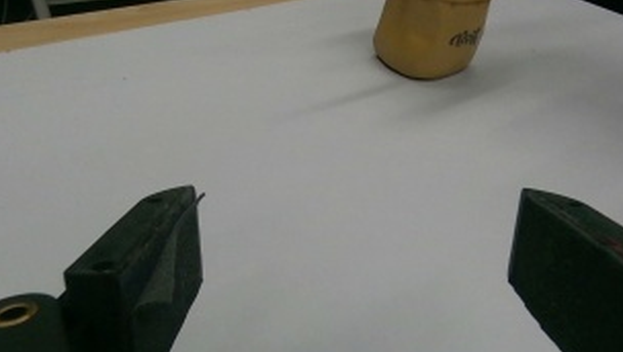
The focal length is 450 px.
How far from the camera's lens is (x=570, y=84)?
36.9 cm

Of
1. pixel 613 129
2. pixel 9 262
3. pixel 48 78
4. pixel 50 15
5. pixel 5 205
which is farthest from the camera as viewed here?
pixel 50 15

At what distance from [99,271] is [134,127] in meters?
0.22

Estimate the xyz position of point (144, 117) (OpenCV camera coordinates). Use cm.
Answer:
(-10.3, -3.6, 27.6)

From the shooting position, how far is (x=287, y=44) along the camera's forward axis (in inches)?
14.84

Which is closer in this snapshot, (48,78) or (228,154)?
(228,154)

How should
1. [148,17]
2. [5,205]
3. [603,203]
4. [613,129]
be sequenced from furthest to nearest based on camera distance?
[148,17]
[613,129]
[603,203]
[5,205]

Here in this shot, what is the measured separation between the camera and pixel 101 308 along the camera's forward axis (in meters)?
0.07

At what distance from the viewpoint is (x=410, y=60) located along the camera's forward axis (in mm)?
336

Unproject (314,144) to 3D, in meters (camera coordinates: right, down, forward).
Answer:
(0.002, -0.019, 0.273)

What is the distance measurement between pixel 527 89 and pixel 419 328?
0.829 ft

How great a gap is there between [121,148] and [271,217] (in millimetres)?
99

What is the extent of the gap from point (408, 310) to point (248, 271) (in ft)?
0.23

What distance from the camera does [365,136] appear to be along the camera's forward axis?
284mm

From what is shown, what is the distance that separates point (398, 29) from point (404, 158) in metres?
0.12

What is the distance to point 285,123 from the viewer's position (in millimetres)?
286

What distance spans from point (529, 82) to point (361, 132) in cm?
17.1

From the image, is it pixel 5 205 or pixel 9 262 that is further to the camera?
pixel 5 205

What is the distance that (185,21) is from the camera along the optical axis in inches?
15.45

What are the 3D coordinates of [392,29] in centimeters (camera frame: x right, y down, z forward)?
(6.1, -11.0, 33.9)

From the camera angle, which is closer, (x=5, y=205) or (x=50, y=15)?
(x=5, y=205)

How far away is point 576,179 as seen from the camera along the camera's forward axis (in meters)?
0.27

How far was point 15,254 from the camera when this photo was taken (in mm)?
190
